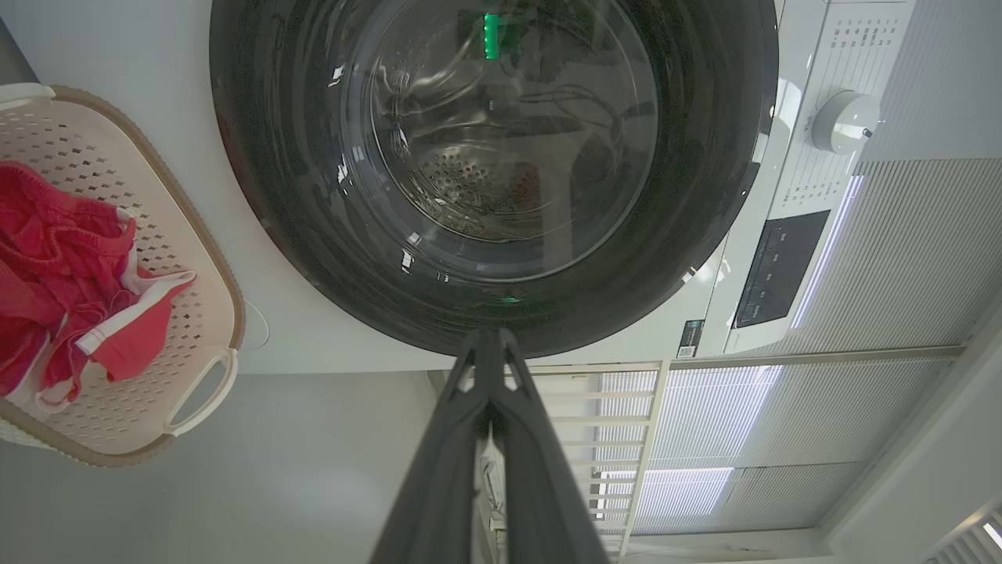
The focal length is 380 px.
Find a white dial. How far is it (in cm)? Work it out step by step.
Position in the image: (841, 121)
Edges: (835, 154), (854, 91)
Size in pixels = √((854 − 835)² + (154 − 91)²) = 66 px
Real size ≈ 5.6 cm
Depth = focal length × real size ÷ size in pixels = 380 × 5.6 ÷ 66 = 32.2 cm
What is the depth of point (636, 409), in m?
1.927
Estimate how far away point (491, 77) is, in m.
0.361
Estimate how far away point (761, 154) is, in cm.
33.9
